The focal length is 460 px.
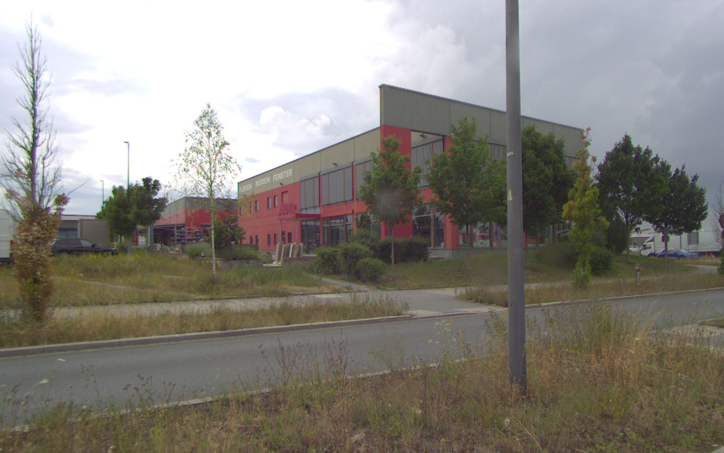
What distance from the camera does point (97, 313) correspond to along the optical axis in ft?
28.3

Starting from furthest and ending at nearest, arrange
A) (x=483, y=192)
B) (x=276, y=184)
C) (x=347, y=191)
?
(x=276, y=184) > (x=347, y=191) > (x=483, y=192)

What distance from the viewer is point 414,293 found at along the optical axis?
15976 mm

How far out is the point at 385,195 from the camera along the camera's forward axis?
2116 centimetres

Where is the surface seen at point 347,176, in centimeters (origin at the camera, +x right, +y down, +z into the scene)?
(-148, -469, 4538)

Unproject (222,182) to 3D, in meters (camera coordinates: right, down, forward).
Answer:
(-5.15, -1.56, 16.66)

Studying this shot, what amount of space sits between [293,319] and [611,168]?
106 ft

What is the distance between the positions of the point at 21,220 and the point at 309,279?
38.0ft

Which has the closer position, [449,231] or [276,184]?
[449,231]

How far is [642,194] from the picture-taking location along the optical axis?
3390cm

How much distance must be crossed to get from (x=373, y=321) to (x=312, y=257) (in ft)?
48.0

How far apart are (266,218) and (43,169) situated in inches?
2148

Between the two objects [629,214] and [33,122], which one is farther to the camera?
[629,214]

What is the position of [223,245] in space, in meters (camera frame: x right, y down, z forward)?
(-7.69, 0.99, 24.83)

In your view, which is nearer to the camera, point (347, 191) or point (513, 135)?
point (513, 135)

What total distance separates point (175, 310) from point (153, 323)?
2127 mm

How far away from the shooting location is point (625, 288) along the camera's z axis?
18.0m

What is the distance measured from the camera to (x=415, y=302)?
43.9 feet

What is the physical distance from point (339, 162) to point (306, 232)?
34.7 feet

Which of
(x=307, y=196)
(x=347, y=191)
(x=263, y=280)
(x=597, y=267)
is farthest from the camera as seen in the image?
(x=307, y=196)

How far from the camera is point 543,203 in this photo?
25881mm

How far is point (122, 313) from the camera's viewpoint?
972cm

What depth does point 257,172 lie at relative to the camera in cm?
6504
